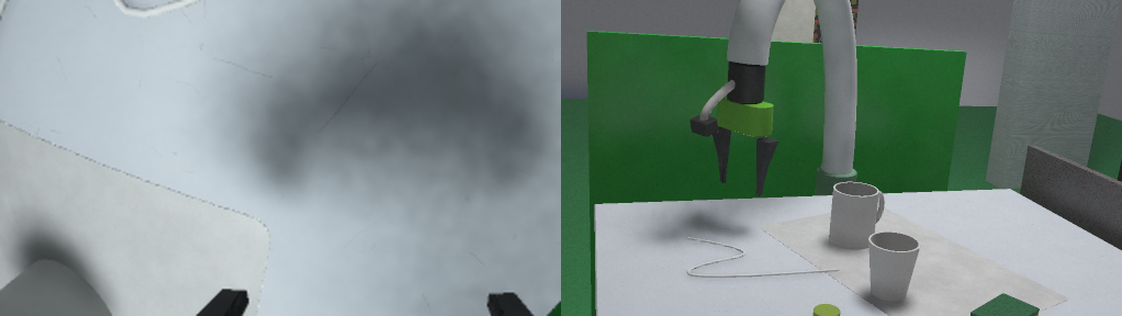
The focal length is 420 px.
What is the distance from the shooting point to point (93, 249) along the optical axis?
226 millimetres

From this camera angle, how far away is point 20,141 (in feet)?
0.715

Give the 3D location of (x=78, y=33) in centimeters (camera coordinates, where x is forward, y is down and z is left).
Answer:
(19.0, -5.8, 10.3)

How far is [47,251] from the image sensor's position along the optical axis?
23.7cm

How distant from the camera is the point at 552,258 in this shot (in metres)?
0.168

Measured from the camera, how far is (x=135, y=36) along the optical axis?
0.183m

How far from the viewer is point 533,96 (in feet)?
0.493

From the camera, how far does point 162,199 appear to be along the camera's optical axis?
203 millimetres

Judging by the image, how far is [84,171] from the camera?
8.30 inches

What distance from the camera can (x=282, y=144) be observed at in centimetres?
18.1
